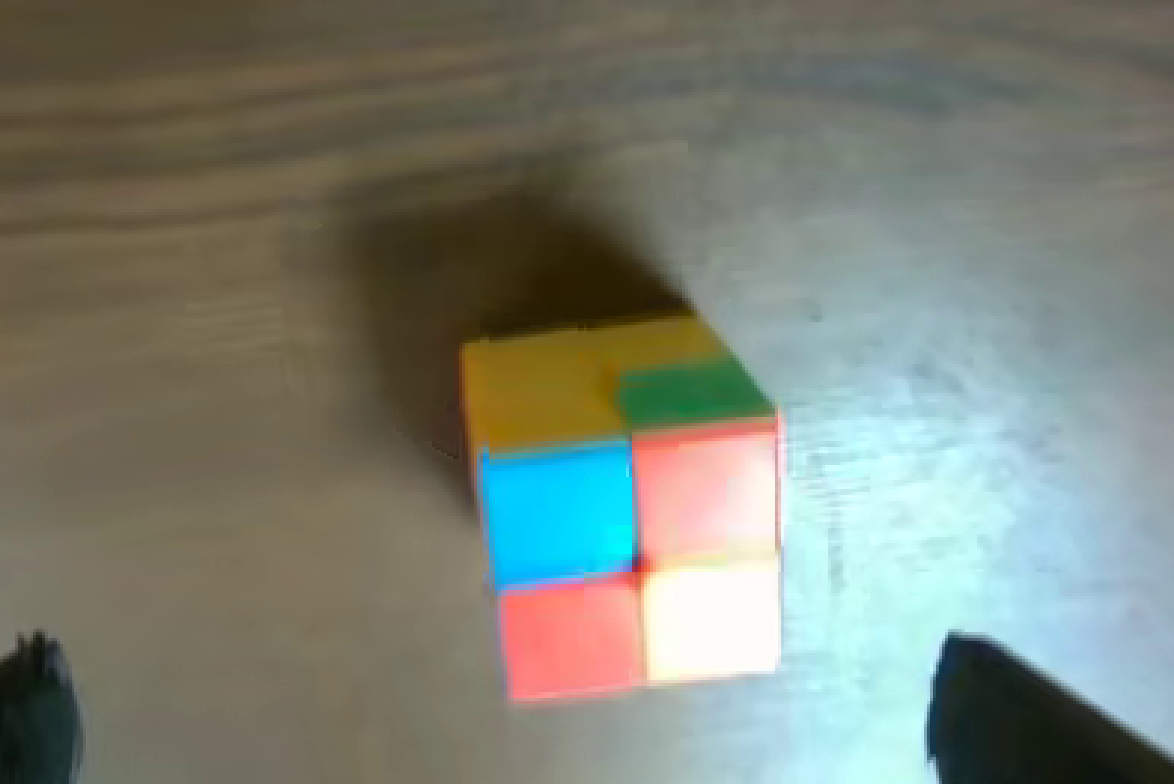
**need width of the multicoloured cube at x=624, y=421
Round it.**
~5 cm

